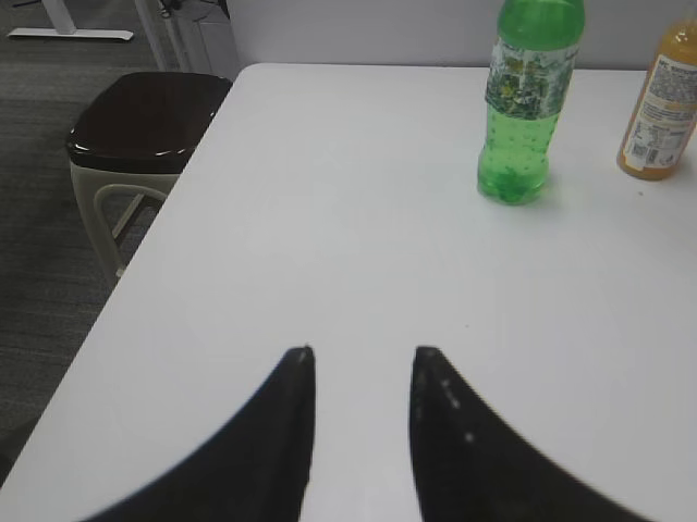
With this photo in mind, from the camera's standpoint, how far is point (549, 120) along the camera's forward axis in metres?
0.417

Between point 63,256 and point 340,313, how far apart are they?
1.257 m

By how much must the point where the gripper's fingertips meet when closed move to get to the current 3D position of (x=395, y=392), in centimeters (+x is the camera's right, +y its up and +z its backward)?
(2.7, -6.6, -23.9)

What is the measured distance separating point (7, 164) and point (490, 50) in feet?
5.405

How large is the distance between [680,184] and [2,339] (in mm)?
1363

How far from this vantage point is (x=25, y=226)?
149.8 cm

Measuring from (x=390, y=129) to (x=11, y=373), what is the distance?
1.077 meters

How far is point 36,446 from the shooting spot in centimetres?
34.6

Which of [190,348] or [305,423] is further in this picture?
[190,348]

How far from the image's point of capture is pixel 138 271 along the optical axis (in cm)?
44.5

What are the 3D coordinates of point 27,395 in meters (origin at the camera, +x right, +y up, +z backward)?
(-0.687, -0.318, -1.142)

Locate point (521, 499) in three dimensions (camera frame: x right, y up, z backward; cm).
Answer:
(2.0, -3.1, -6.5)

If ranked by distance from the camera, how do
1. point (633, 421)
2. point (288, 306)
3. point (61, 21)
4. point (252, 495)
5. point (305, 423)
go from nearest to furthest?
1. point (252, 495)
2. point (305, 423)
3. point (633, 421)
4. point (288, 306)
5. point (61, 21)

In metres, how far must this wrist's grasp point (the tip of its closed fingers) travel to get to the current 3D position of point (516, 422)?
0.257

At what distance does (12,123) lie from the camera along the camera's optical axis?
6.092 ft

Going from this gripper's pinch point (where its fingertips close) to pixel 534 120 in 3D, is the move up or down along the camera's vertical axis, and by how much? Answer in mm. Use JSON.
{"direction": "up", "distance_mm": 129}

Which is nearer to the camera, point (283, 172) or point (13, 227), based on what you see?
point (283, 172)

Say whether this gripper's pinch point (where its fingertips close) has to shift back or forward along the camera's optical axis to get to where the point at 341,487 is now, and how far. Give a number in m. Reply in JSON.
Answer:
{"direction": "forward", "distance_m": 0.199}

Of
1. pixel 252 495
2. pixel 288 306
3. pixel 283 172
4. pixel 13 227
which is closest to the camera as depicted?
pixel 252 495

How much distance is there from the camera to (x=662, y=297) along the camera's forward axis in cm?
40.1

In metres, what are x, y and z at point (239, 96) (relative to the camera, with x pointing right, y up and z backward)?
(-0.131, 0.173, -0.621)

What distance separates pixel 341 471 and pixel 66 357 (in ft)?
3.556

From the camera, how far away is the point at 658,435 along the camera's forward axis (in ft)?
1.087

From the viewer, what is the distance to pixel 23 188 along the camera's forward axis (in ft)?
5.294

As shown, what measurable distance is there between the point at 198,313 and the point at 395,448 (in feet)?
0.592

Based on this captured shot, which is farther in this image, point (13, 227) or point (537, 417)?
point (13, 227)

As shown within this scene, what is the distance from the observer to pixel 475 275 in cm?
42.3
